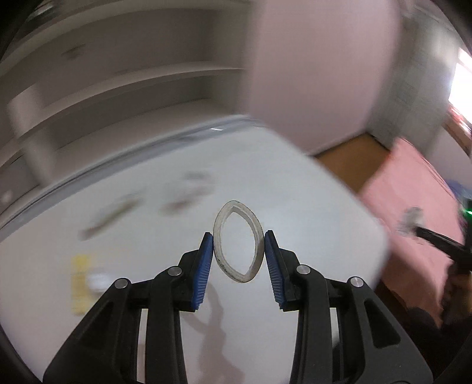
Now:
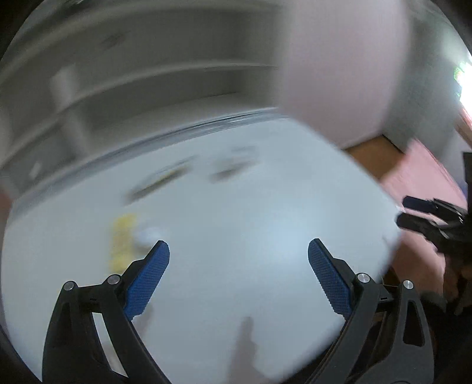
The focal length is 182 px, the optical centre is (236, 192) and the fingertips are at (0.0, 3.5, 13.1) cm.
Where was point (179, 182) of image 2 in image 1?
[131, 218]
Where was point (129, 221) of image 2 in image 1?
[84, 263]
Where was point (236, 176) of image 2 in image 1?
[191, 208]
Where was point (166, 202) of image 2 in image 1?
[118, 242]
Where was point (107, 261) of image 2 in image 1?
[68, 306]
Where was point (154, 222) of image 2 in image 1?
[108, 265]
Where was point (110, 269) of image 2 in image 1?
[72, 315]
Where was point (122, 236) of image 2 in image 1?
[78, 279]
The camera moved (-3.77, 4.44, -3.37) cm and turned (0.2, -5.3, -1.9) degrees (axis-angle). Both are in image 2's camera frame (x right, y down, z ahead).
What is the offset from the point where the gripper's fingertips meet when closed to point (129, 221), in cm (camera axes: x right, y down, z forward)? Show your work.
Same point in image 1: (84, 263)
Lens distortion: too large to triangulate
Depth ≈ 20.5 cm
Right of the camera ≈ -14.1 cm
Down from the camera ≈ 3.9 cm
Offset = (right, down, depth) - fingertips = (-14.1, 3.9, 20.5) - (0.0, 3.5, 13.1) = (-14.1, 0.4, 7.4) cm
Is that point where the fingertips would close? no
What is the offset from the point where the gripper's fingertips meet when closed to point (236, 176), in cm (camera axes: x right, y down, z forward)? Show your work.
Same point in image 1: (191, 208)
Lens distortion: small
Without the rotation = (191, 208) rotated by (-0.2, 5.3, 1.9) degrees = (208, 207)
Disparity in y = 207 - 176 = 31 px
Pixels from centre = 207 - 192 = 15 px
Depth = (focal length · move down - pixels from centre · move ahead) / disparity = (182 · 4.44 - 15 · (-3.37)) / 31 = (808.08 - (-50.55)) / 31 = 858.63 / 31 = 27.7 cm
Right of the camera = (x - centre x) · depth / focal length = (236 - 236) · 27.7 / 182 = 0.0 cm
Down from the camera = (y - centre y) · depth / focal length = (176 - 192) · 27.7 / 182 = -2.4 cm
Offset = (right, down, depth) - fingertips = (0.0, -2.4, 27.7) - (0.0, 3.5, 13.1) = (0.0, -5.9, 14.6) cm
Is that point where the fingertips would close? no
